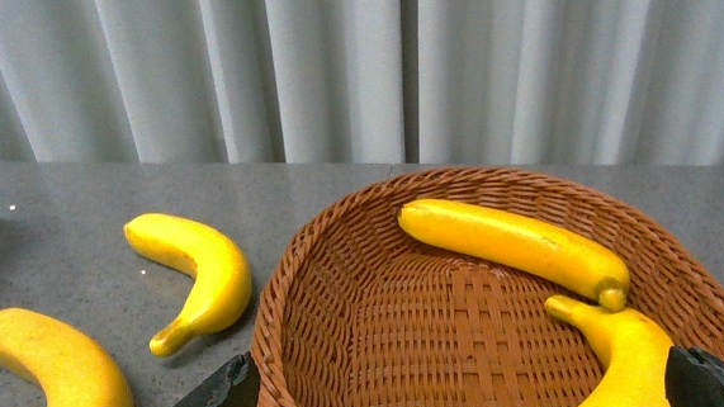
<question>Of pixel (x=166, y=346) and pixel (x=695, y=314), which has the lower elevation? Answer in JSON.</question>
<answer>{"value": "pixel (x=166, y=346)"}</answer>
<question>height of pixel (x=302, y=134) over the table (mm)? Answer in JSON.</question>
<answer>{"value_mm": 33}</answer>
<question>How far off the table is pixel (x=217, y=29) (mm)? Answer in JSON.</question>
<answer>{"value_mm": 158}</answer>
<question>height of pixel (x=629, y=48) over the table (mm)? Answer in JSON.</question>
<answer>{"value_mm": 134}</answer>
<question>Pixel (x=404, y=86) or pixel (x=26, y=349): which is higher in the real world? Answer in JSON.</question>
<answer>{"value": "pixel (x=404, y=86)"}</answer>
